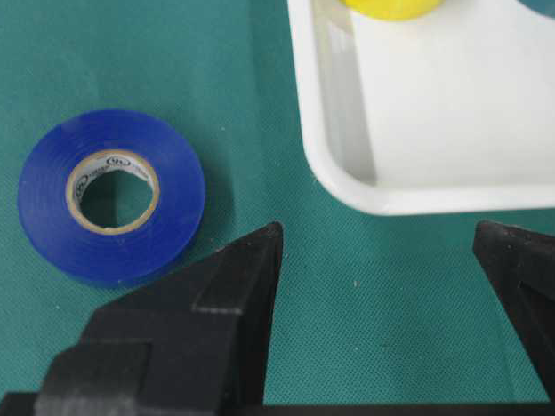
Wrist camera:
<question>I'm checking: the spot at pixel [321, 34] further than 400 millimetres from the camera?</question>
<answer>No</answer>
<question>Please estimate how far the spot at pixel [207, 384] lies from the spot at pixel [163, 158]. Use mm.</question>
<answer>182</answer>
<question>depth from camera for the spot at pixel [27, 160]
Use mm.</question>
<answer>237</answer>
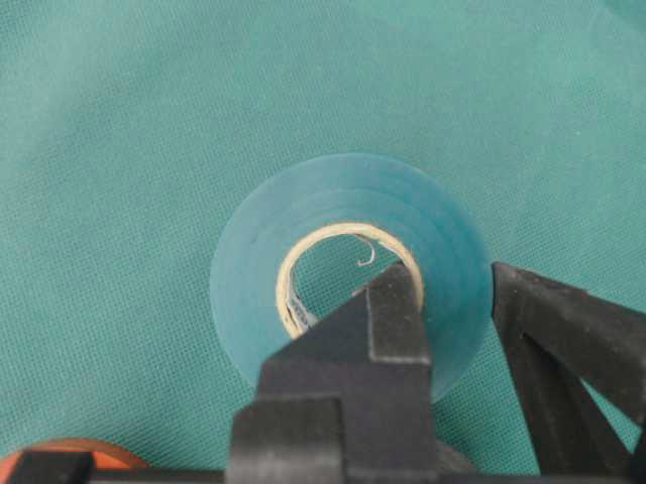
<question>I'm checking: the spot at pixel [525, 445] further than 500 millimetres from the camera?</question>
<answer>No</answer>
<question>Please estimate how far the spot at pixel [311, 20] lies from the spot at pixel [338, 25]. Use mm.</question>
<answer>10</answer>
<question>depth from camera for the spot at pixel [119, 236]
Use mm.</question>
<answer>212</answer>
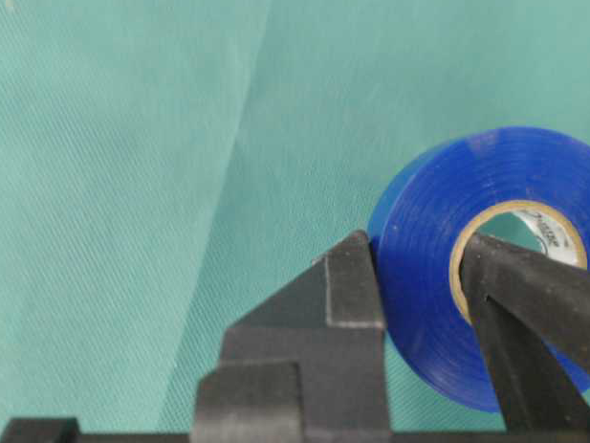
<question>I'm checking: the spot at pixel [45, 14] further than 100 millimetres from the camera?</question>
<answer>Yes</answer>
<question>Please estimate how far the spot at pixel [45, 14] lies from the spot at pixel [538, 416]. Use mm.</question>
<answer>193</answer>
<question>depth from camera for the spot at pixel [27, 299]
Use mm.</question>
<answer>199</answer>
